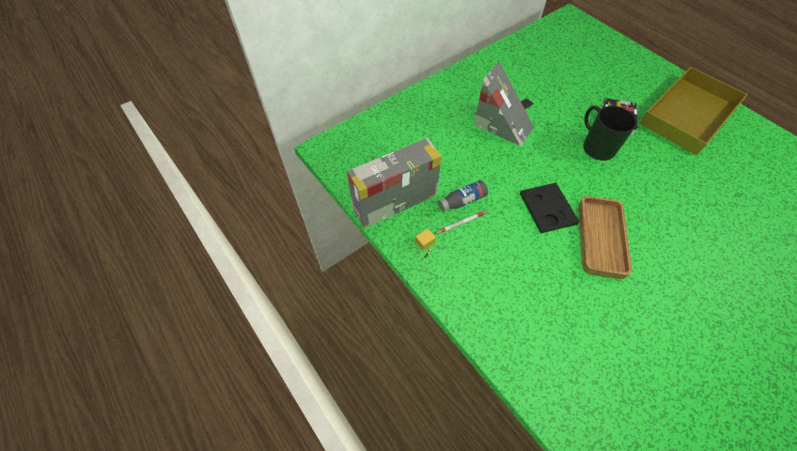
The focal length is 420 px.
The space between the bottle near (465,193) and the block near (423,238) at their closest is 7 cm.
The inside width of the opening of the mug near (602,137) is 9 cm.
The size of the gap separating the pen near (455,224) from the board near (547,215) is 10 cm.
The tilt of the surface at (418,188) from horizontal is 90 degrees.
